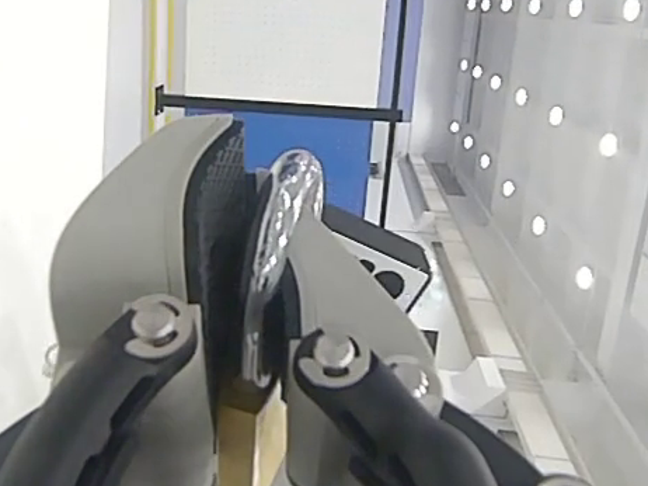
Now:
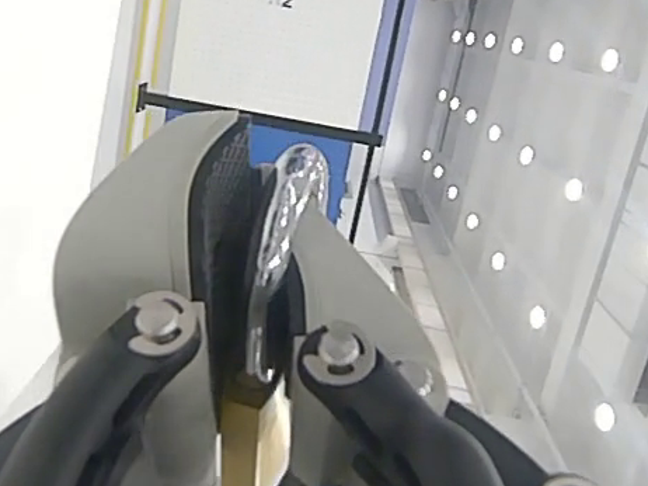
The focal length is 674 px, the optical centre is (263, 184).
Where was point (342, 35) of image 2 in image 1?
[352, 15]
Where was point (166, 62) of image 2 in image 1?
[179, 62]
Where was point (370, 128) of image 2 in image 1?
[390, 105]
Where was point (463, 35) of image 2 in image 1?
[478, 2]
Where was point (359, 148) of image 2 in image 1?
[381, 126]
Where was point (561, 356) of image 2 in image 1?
[613, 314]
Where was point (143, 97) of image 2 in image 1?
[161, 99]
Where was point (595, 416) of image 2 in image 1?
out of view
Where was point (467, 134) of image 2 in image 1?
[493, 101]
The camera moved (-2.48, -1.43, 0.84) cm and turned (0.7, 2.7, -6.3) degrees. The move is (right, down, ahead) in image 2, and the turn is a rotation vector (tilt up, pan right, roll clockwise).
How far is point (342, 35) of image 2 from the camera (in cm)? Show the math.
Match in image 1: (352, 15)
Lens distortion: small
Corrected for the turn = (352, 15) rotated by (-0.7, -2.7, 6.3) degrees = (337, 34)
Disparity in x = 337 - 342 = -5 px, too small to triangulate
Depth ≈ 309.9 cm
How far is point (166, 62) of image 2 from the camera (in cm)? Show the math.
Match in image 1: (179, 62)
Lens distortion: small
Corrected for the turn = (179, 62) rotated by (-0.7, -2.7, 6.3) degrees = (160, 59)
Disparity in x = 160 - 166 = -6 px, too small to triangulate
Depth ≈ 324.5 cm
